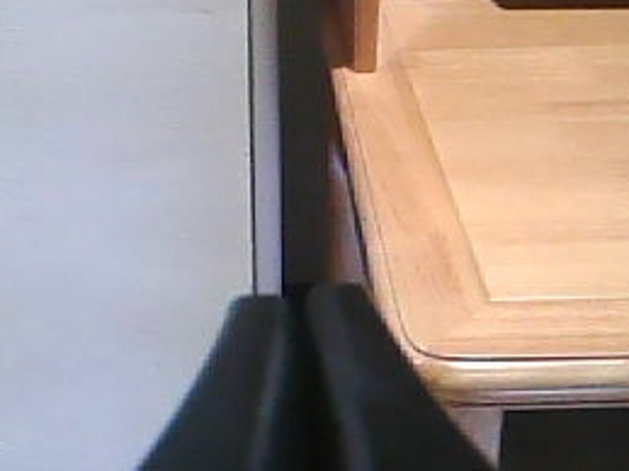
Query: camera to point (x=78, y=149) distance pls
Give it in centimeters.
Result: The depth is 76.4 centimeters.
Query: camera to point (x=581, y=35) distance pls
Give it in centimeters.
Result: The depth is 81.0 centimeters.
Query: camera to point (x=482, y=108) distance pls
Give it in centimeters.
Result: The depth is 71.0 centimeters.
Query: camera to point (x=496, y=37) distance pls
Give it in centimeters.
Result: The depth is 80.7 centimeters.
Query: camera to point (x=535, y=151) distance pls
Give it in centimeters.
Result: The depth is 65.7 centimeters.
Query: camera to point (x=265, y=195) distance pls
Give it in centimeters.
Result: The depth is 80.2 centimeters.
